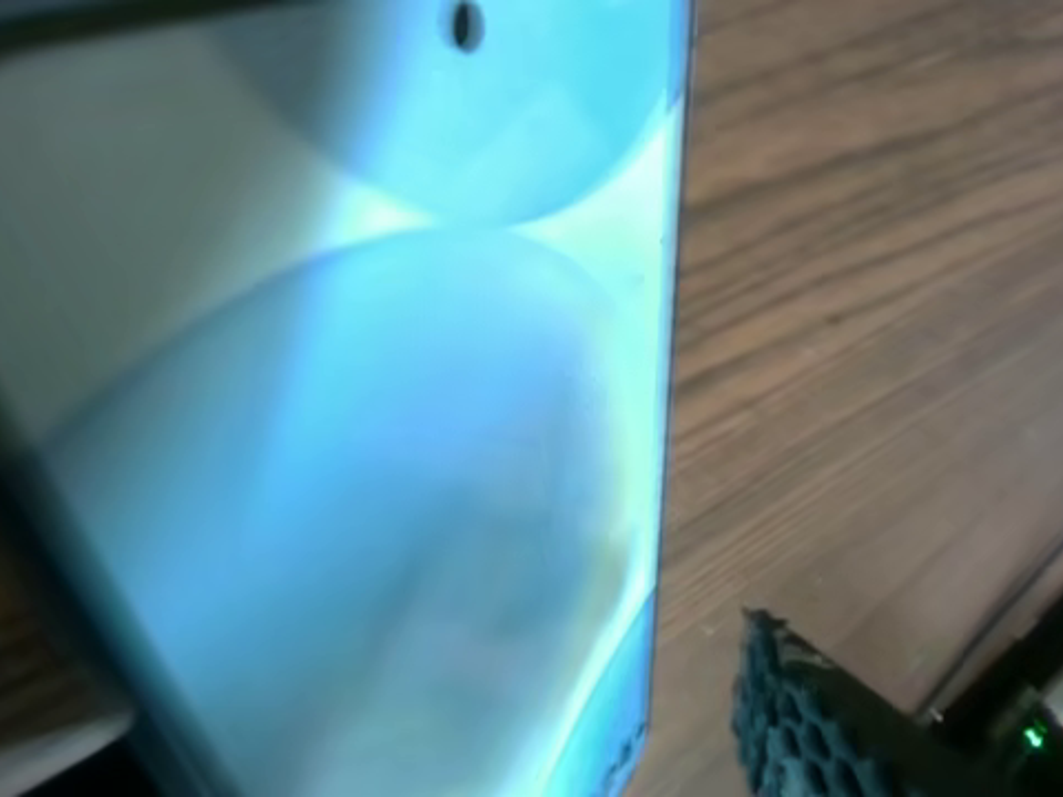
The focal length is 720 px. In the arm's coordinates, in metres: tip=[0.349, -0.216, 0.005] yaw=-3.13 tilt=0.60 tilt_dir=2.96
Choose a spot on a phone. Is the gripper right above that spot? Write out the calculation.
Phone: pixel (255, 255)
Spot straight below the gripper: (474, 581)
Gap right in the picture: about -0.021 m
Gap up in the picture: about 0.055 m
Picture right, in the arm's axes = (cos(yaw), sin(yaw)) = (cos(-3.13), sin(-3.13)) = (-1.000, -0.012)
Picture up, in the arm's axes = (-sin(yaw), cos(yaw)) = (0.012, -1.000)
Move = gap right * picture right + gap up * picture up = -0.021 * (-1.000, -0.012) + 0.055 * (0.012, -1.000) = (0.022, -0.055) m
Goal = tip + move = (0.349, -0.216) + (0.022, -0.055) = (0.371, -0.271) m
Distance to move = sqrt(0.022^2 + (-0.055)^2) = 0.059 m
Lined up (within 0.02 m)? 0.059 >= 0.02, so no
